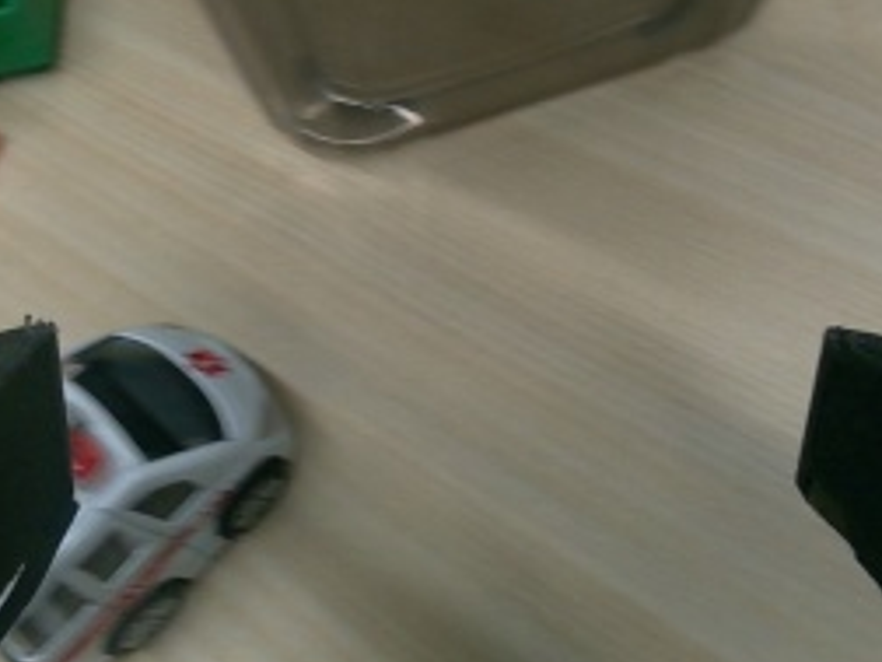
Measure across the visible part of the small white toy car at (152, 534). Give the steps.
Physical size ≈ 6.0 cm
Edges: (127, 651), (198, 330)
Size in pixels = √((198 − 127)² + (651 − 330)²) = 329 px
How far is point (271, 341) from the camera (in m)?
0.16
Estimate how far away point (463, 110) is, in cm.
18.1
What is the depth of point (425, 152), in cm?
18.0
